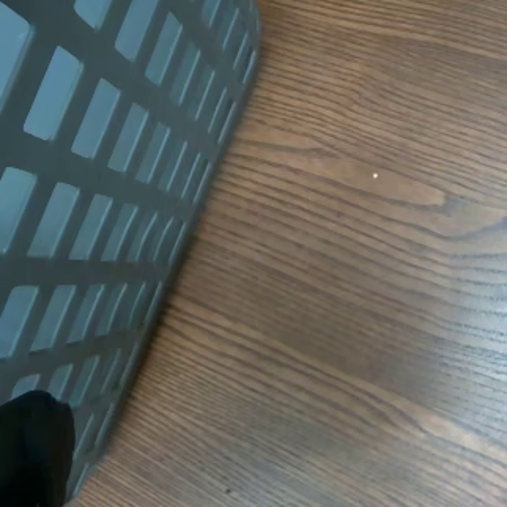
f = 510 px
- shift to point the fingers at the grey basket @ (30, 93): Left 7.6 centimeters; up 4.7 centimeters.
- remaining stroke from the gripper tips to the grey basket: 7.3 centimeters.
